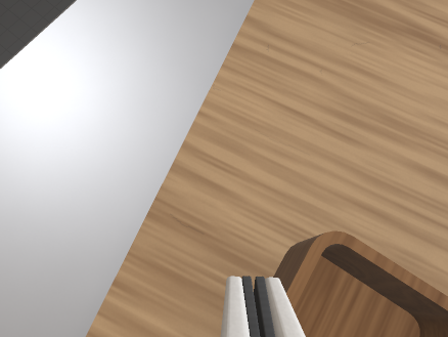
**quick check: the surface at column 179, row 295 left or right of the tool tip**
Left

**quick check: the surface at column 85, row 77 left or right of the tool tip**
Left

**quick check: the surface at column 189, row 287 left or right of the tool tip**
Left

**How far should the fingers shift up or down, in the wrist frame, to be in line with the surface at column 179, row 295? (in millimetres)**
Down by 74 mm

**Along the gripper's axis, how far is the surface at column 189, row 287 ahead of the jaws? (in millimetres)**
65 mm

